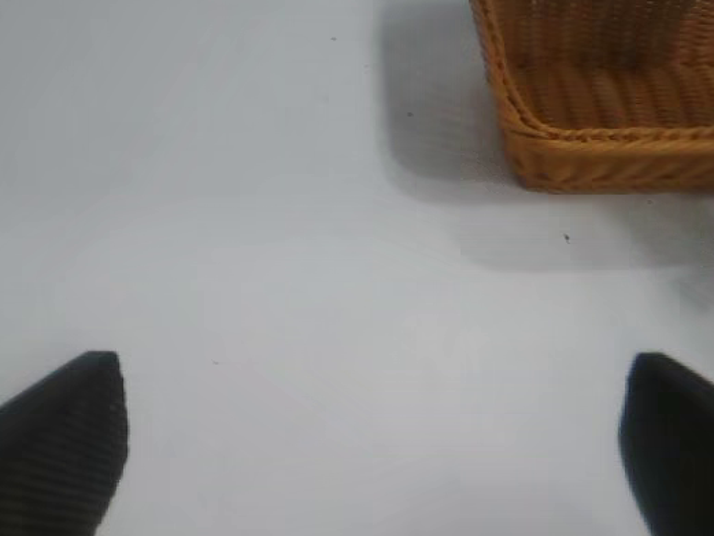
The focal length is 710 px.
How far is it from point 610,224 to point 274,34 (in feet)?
0.929

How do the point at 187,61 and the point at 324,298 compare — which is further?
the point at 187,61

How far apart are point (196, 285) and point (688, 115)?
346 mm

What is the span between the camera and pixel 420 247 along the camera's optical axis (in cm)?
42.1

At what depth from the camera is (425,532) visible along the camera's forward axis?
1.081 feet

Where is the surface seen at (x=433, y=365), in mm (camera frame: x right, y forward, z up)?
(41, 377, -52)

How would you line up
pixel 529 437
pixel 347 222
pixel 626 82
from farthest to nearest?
1. pixel 626 82
2. pixel 347 222
3. pixel 529 437

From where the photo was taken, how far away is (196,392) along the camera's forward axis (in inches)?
14.55

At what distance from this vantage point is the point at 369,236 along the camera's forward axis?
426 mm

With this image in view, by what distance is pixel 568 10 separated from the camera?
0.487m

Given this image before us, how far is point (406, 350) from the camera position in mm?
382

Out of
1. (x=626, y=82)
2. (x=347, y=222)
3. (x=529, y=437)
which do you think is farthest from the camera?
(x=626, y=82)

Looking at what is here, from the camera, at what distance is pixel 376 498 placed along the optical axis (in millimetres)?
338

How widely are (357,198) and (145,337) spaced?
0.493 feet

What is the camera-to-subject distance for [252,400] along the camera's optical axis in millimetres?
366

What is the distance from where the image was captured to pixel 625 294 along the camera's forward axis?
403 millimetres

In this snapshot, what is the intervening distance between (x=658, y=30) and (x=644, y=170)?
151mm

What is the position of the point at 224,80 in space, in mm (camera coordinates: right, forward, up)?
(-94, 503, 134)

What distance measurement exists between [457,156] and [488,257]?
8.2 cm

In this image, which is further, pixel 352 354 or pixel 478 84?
pixel 478 84

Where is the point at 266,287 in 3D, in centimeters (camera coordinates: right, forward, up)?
(-5.1, 40.4, -1.1)

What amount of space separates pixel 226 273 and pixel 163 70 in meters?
0.185
